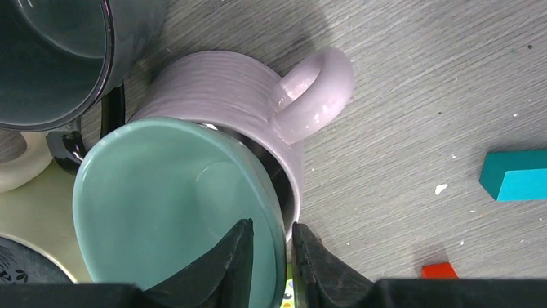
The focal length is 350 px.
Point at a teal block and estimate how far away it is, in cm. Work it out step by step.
Position in the image: (537, 174)
Edge pixels: (530, 150), (533, 199)
Size in the image = √((533 − 530)² + (199 − 150)²) = 49 px
Actual size ≈ 3.3 cm
Distance = focal length × actual size / size in the image = 350 × 3.3 / 49 = 23.6 cm
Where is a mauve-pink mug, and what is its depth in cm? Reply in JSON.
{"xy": [217, 90], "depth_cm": 15.7}
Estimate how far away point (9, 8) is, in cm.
17.4
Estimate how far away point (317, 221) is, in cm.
27.8
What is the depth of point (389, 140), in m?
0.239
